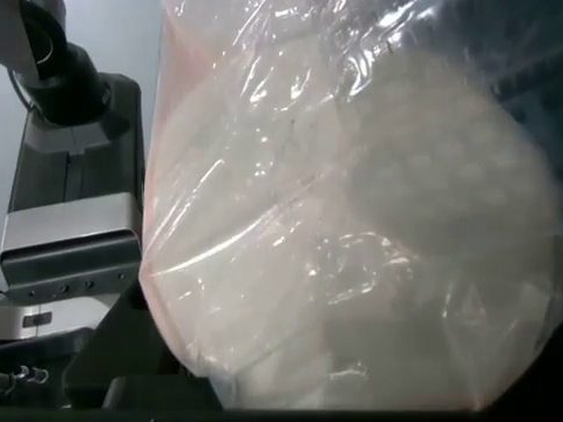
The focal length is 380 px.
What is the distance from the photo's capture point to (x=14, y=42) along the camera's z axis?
1.177 ft

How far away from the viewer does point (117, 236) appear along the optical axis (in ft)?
1.260

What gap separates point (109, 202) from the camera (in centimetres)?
39.7

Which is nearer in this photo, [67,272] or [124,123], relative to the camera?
[67,272]

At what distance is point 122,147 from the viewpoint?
0.452 meters

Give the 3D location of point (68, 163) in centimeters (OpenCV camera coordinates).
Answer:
(-24.1, -5.4, 44.6)

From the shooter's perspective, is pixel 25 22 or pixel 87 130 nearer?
pixel 25 22

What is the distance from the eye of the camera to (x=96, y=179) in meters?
0.427

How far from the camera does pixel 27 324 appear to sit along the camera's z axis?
0.357 m

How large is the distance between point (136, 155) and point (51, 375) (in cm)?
23.4

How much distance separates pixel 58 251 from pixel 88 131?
14.9cm

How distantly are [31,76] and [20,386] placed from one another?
29.2 cm

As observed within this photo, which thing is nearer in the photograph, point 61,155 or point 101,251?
point 101,251

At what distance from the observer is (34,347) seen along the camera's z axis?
350 millimetres

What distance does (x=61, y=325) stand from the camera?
1.162 feet

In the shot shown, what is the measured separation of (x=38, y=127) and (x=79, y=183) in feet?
0.306

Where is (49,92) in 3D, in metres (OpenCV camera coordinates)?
(-0.241, -0.124, 0.410)

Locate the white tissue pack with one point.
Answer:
(368, 258)
